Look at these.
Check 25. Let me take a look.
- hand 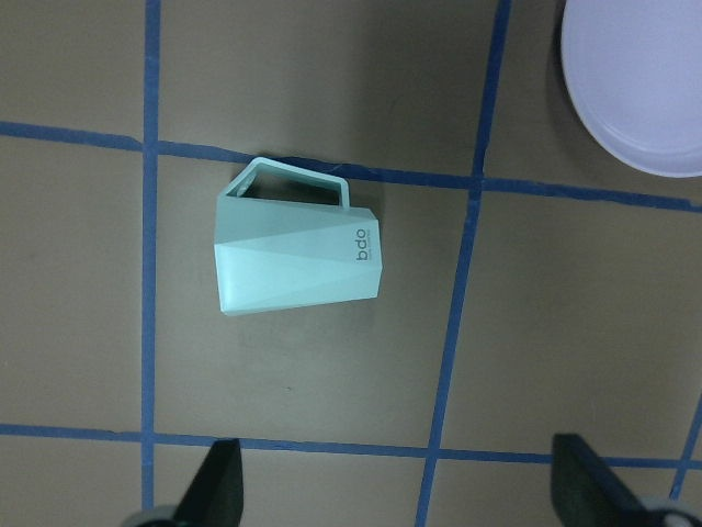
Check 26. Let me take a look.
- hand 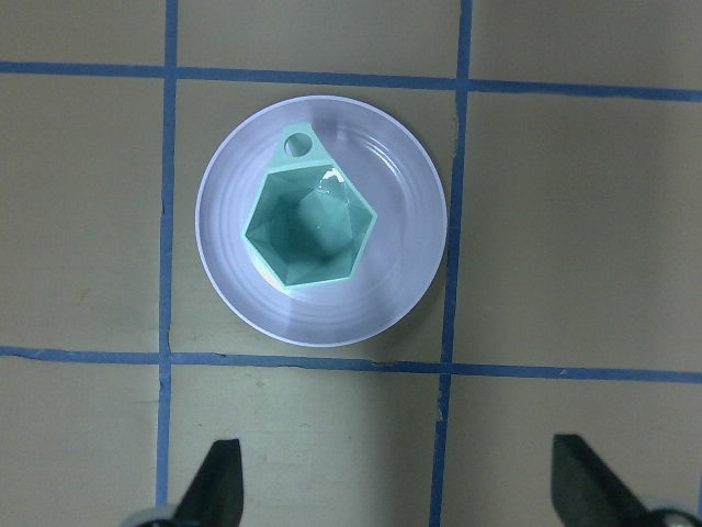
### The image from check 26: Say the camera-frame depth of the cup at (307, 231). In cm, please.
42.8cm

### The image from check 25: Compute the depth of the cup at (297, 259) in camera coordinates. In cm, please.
32.0cm

